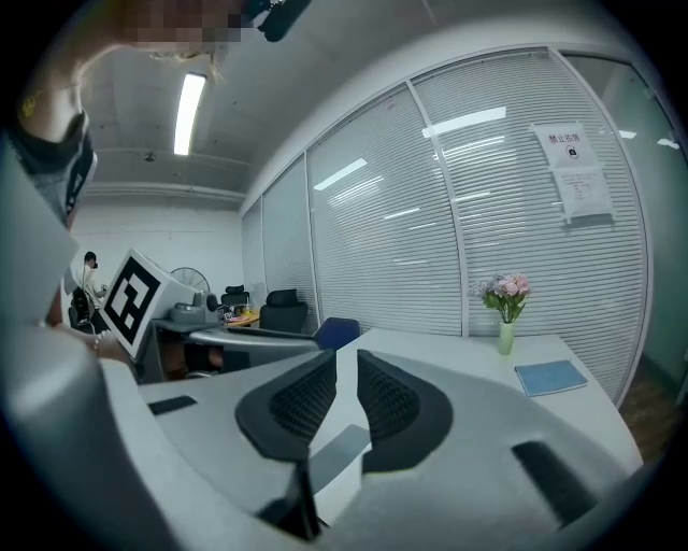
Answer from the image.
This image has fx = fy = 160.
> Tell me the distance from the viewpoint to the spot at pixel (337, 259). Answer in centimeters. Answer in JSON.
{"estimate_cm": 120.3}
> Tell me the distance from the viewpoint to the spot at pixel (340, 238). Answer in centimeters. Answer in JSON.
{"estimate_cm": 117.3}
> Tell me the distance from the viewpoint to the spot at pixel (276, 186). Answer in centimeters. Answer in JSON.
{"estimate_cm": 181.6}
